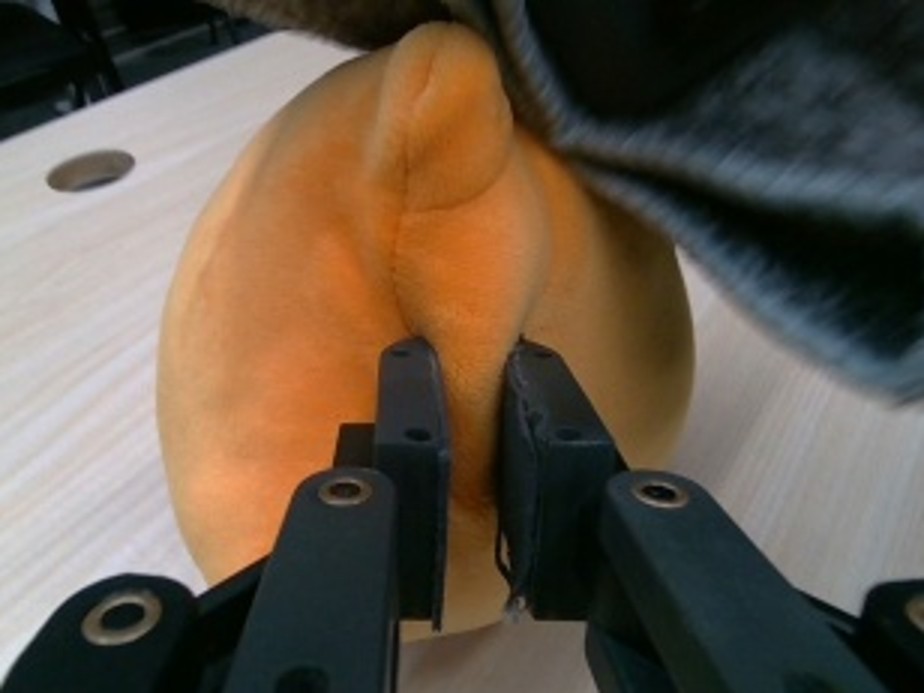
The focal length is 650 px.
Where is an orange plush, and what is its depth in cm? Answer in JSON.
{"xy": [400, 223], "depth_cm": 9.3}
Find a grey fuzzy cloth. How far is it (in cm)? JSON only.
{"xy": [838, 172], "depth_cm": 8.8}
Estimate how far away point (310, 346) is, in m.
0.10
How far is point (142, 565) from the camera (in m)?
0.19
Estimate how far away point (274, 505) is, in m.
0.10
